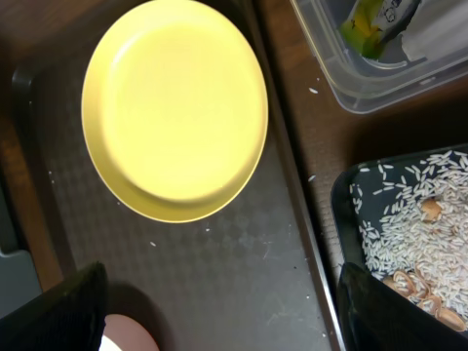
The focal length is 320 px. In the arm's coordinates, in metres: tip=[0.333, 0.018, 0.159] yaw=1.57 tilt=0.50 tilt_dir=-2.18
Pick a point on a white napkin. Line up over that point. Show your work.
White napkin: at (452, 23)
Where the gripper would land: (309, 189)
Error right in the image: about 0.075 m
Error up in the image: about 0.102 m
Image right, in the arm's axes = (cos(yaw), sin(yaw)) = (cos(1.57), sin(1.57)) = (0.001, 1.000)
Image up, in the arm's axes = (-sin(yaw), cos(yaw)) = (-1.000, 0.001)
Move = error right * image right + error up * image up = 0.075 * (0.001, 1.000) + 0.102 * (-1.000, 0.001) = (-0.102, 0.075) m
New position = tip + move = (0.333, 0.018) + (-0.102, 0.075) = (0.231, 0.093) m
Length of the move = sqrt((-0.102)^2 + 0.075^2) = 0.127 m
Lined up before moving (within 0.02 m)? 0.127 >= 0.02, so no
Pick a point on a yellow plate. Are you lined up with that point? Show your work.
Yellow plate: at (175, 98)
Where the gripper would land: (309, 189)
Error right in the image: about -0.116 m
Error up in the image: about 0.073 m
Image right, in the arm's axes = (cos(yaw), sin(yaw)) = (cos(1.57), sin(1.57)) = (0.001, 1.000)
Image up, in the arm's axes = (-sin(yaw), cos(yaw)) = (-1.000, 0.001)
Move = error right * image right + error up * image up = -0.116 * (0.001, 1.000) + 0.073 * (-1.000, 0.001) = (-0.073, -0.116) m
New position = tip + move = (0.333, 0.018) + (-0.073, -0.116) = (0.260, -0.098) m
Length of the move = sqrt((-0.073)^2 + (-0.116)^2) = 0.137 m
Lined up (within 0.02 m)? 0.137 >= 0.02, so no
